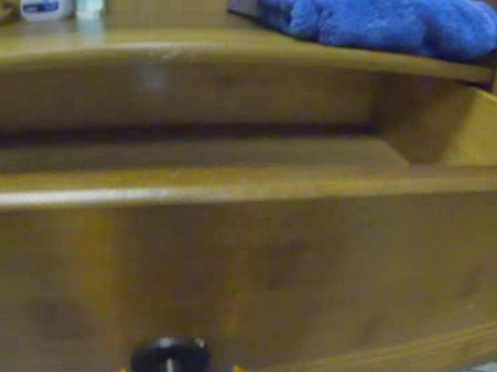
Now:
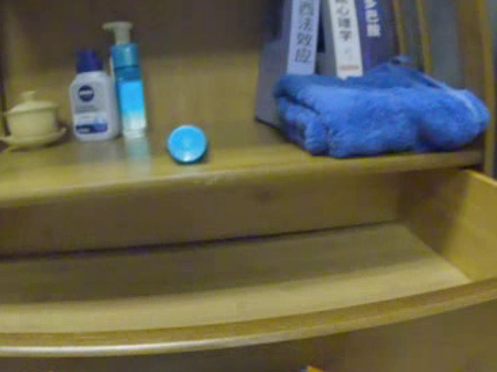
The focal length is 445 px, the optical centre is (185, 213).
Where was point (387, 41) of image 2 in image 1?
out of view
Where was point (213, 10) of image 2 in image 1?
out of view
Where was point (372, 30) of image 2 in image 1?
out of view
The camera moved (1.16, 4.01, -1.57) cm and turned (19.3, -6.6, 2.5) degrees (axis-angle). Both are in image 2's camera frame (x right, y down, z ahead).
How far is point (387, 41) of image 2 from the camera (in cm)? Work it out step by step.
Match in image 1: out of view, so can't triangulate
Estimated depth: about 45.4 cm
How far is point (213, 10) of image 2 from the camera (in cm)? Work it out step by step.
Match in image 1: out of view, so can't triangulate
Estimated depth: about 60.4 cm
